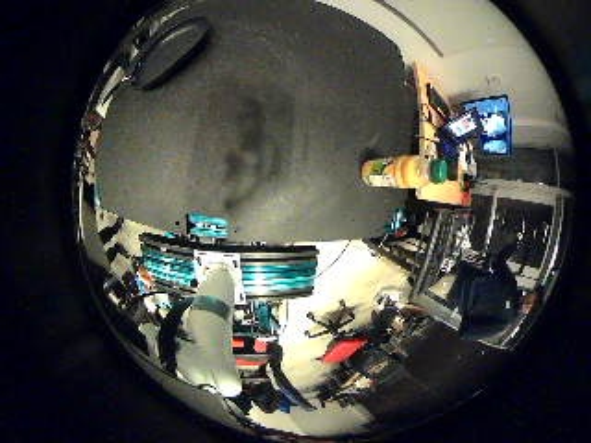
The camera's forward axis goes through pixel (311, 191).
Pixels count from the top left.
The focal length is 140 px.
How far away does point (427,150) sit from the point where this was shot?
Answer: Along the camera's viewing axis, point (427,150) is 493 mm out.
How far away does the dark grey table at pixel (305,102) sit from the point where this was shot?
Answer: Along the camera's viewing axis, the dark grey table at pixel (305,102) is 302 mm out.
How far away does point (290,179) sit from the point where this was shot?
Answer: Along the camera's viewing axis, point (290,179) is 300 mm out.
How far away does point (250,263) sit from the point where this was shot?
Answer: Along the camera's viewing axis, point (250,263) is 371 mm out.
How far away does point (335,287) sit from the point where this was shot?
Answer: Along the camera's viewing axis, point (335,287) is 1439 mm out.
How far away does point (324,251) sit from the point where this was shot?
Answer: Along the camera's viewing axis, point (324,251) is 1296 mm out.
